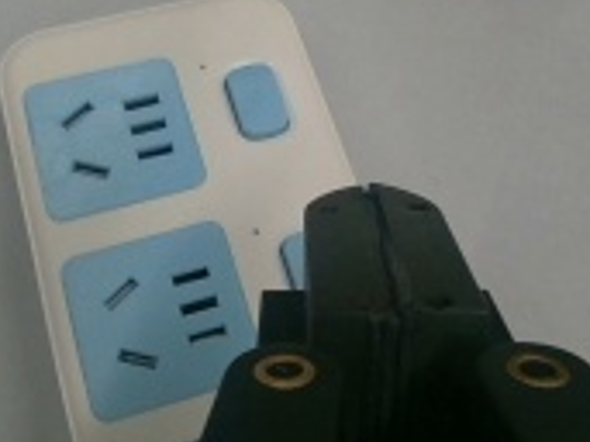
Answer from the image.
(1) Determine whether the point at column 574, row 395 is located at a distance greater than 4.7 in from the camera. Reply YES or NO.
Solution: NO
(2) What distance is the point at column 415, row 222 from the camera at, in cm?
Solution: The point at column 415, row 222 sits about 9.0 cm away.
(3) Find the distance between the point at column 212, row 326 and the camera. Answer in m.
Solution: I'd estimate 0.150 m.
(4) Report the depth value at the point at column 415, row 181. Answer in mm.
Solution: I'd estimate 198 mm.
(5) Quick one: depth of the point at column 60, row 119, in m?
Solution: Looks like 0.164 m.
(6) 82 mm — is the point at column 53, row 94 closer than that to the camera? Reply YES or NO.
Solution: NO
